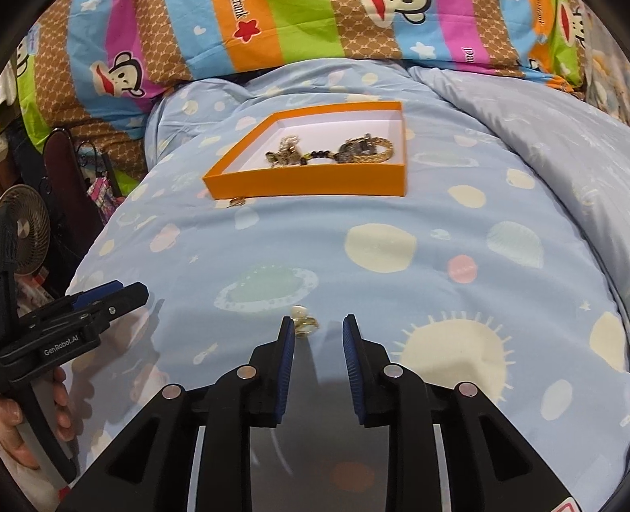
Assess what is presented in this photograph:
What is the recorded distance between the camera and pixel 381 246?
0.165 m

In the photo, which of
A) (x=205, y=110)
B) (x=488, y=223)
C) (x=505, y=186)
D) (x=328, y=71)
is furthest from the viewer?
(x=205, y=110)

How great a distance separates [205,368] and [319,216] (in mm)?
139

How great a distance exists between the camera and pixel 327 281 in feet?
0.517

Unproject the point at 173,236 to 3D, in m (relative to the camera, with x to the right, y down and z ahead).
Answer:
(-0.153, -0.022, 0.238)

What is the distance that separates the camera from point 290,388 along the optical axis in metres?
0.118

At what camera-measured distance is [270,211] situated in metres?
0.215

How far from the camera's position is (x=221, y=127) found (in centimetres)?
47.1

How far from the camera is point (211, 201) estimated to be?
265 mm

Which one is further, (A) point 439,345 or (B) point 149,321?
(B) point 149,321

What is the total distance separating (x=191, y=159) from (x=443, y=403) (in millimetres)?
481

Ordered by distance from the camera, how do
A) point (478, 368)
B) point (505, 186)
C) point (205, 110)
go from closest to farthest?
point (478, 368), point (505, 186), point (205, 110)

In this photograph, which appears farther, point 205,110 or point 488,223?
point 205,110

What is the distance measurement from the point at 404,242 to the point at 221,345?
138 mm

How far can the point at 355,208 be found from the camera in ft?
0.631

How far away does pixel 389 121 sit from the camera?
31.4 cm

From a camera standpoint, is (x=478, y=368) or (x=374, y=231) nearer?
(x=478, y=368)

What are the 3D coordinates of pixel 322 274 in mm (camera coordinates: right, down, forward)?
(5, 12, 162)

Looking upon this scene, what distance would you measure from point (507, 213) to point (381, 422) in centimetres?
19.0

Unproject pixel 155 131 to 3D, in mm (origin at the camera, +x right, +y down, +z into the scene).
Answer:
(-458, -361, 545)

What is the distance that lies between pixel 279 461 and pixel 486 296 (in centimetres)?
14.7

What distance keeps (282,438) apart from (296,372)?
0.038 metres

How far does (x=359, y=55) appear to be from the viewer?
1.495 ft
